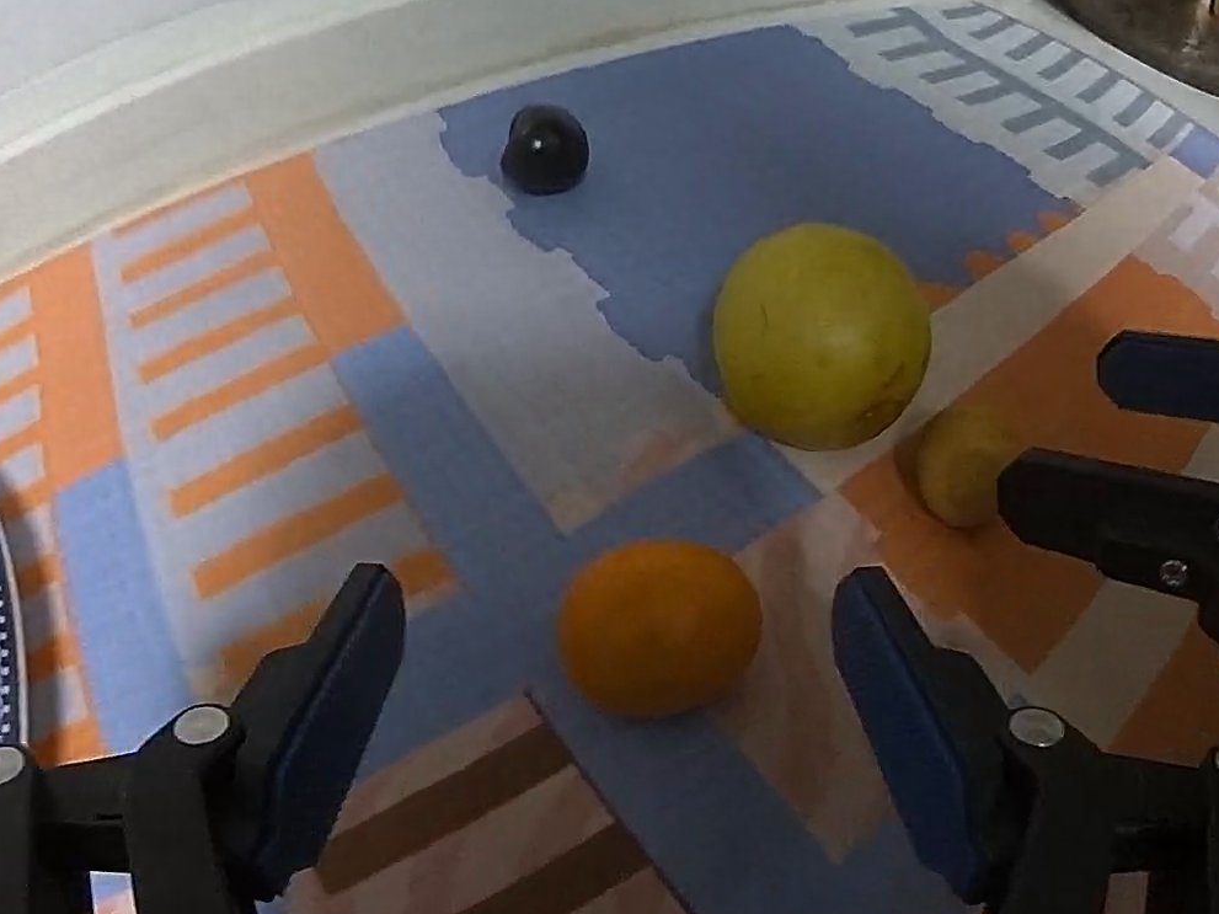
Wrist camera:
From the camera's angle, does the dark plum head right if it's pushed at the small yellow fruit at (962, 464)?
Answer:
yes
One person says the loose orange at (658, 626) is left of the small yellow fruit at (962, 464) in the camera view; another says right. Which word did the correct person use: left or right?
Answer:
left
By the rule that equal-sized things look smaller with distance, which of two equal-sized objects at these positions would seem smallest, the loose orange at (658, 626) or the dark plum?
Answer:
the dark plum
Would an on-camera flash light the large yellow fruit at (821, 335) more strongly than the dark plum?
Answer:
yes
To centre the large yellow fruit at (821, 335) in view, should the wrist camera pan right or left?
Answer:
right
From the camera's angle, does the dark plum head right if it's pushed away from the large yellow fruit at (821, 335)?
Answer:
no
